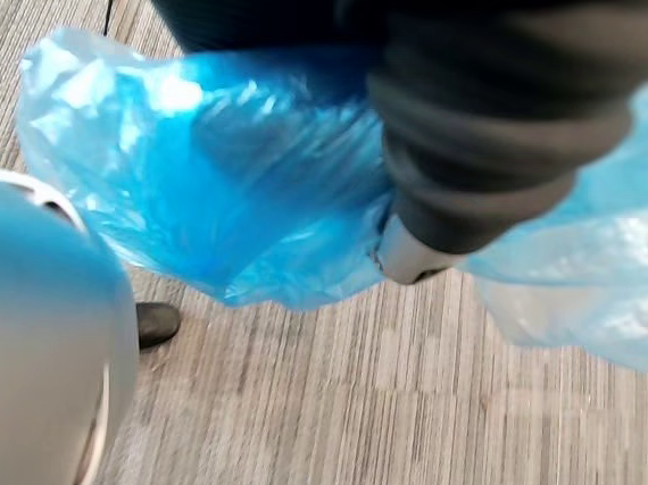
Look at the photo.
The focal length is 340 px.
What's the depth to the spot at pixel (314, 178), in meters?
Approx. 0.093 meters
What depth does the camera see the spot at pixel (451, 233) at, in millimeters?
Approx. 71 millimeters
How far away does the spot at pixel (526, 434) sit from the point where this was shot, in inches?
Approx. 30.3 inches
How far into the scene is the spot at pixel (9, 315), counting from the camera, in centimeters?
Approx. 9.8 centimeters
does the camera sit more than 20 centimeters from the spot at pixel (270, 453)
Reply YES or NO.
YES
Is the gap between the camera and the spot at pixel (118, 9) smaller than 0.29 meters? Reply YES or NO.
NO
